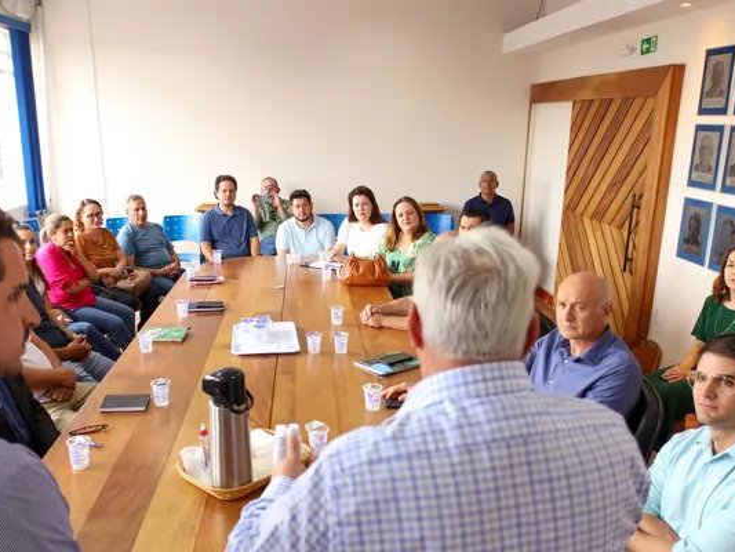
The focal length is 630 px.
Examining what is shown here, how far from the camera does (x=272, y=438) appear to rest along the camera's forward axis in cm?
183

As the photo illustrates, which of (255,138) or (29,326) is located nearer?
(29,326)

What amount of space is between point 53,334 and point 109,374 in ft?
3.53

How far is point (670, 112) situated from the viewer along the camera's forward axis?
423cm

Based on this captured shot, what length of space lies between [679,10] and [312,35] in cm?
355

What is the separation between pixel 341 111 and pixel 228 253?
2326 millimetres

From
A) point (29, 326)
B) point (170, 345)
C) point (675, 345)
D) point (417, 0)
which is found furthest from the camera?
point (417, 0)

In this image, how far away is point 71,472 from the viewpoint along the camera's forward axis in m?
1.67

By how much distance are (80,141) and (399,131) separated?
3.31 metres

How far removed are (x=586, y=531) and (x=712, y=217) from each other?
3.37 m

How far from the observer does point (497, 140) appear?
689 centimetres

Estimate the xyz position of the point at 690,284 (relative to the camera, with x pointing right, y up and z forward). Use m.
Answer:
(1.98, -0.06, 4.10)

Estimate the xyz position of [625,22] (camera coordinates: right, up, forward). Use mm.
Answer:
(1732, 1710, 4444)

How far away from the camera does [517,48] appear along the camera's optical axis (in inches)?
244

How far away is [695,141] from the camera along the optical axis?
4.05 m

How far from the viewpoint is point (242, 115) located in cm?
648

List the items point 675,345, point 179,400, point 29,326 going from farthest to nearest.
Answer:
point 675,345 → point 179,400 → point 29,326

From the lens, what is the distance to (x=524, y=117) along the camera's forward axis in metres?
6.87

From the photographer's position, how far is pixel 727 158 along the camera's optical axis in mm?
3720

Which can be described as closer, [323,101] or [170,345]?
[170,345]

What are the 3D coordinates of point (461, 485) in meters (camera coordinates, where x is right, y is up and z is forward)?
(0.14, -0.31, 0.94)

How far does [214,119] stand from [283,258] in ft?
8.64

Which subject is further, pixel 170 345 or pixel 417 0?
pixel 417 0
